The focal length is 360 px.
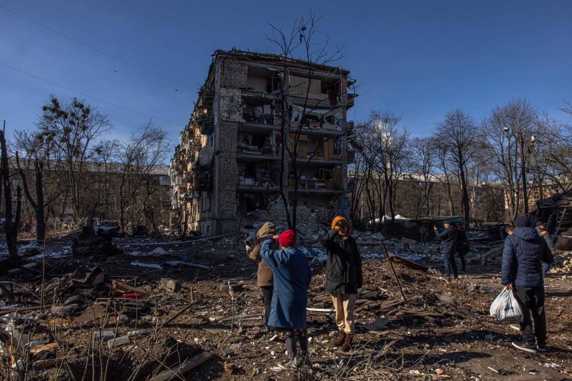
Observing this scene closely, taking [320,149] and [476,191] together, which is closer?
[320,149]

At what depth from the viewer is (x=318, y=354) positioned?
451cm

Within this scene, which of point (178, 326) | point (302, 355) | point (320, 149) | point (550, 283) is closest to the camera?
point (302, 355)

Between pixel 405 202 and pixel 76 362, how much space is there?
48153 millimetres

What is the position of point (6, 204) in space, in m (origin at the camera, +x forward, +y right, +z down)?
(11.54, -9.08, 0.45)

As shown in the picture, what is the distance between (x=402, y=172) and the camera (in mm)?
38438

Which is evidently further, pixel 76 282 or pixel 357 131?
pixel 357 131

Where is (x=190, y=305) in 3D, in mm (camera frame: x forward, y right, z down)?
(5785, -1560, 1879)

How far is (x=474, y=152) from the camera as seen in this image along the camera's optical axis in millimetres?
30438

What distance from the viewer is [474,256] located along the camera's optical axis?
16812mm

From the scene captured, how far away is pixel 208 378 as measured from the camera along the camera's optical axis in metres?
3.85

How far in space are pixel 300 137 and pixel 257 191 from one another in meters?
5.35

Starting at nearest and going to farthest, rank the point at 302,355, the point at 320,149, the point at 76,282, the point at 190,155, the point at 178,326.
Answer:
the point at 302,355
the point at 178,326
the point at 76,282
the point at 320,149
the point at 190,155

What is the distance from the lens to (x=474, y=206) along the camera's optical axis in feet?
146

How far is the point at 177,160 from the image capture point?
4575 centimetres

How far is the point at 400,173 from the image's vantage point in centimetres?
3609

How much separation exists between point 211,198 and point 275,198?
492 centimetres

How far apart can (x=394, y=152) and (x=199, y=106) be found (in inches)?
723

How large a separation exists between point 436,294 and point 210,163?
73.6ft

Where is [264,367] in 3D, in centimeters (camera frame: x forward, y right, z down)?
(416, -25, 207)

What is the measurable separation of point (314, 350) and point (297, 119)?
24.8 meters

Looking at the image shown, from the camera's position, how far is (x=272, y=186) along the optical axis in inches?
1051

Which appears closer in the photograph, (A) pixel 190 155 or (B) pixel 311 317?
(B) pixel 311 317
